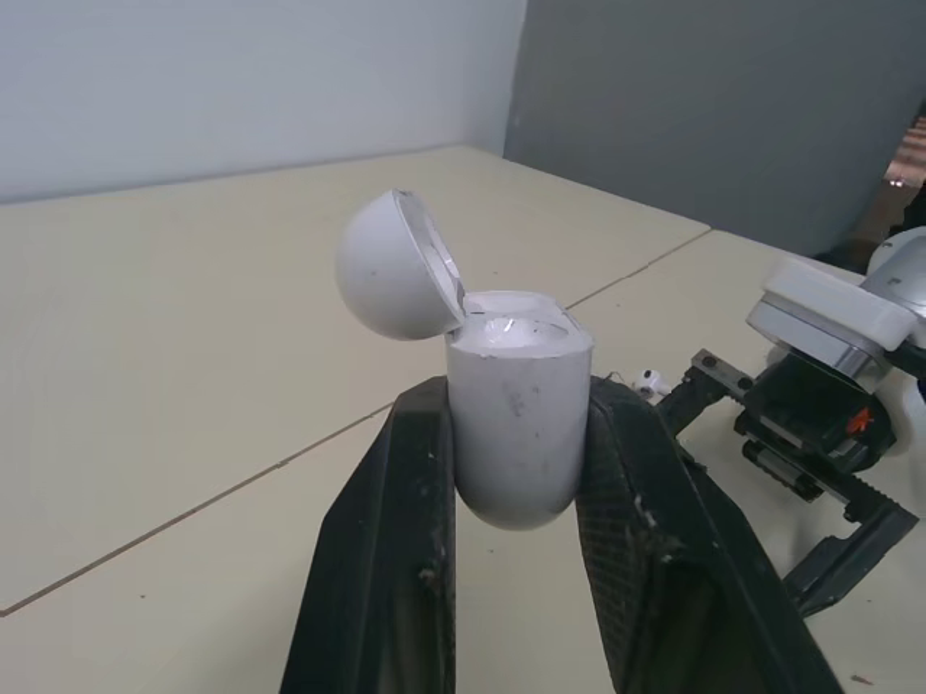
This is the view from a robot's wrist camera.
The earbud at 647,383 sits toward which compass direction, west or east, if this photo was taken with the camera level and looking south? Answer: west
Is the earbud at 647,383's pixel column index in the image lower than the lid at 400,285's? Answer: no
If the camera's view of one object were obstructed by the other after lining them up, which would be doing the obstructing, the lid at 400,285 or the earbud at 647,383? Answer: the lid
